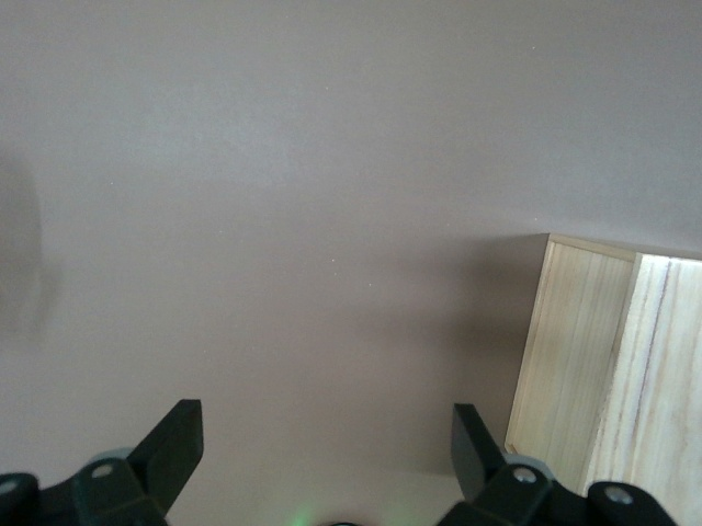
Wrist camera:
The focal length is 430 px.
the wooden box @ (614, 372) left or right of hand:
Right
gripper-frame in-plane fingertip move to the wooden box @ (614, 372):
27.7 centimetres to the right / 6.8 centimetres down
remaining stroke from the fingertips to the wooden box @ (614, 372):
26.4 centimetres
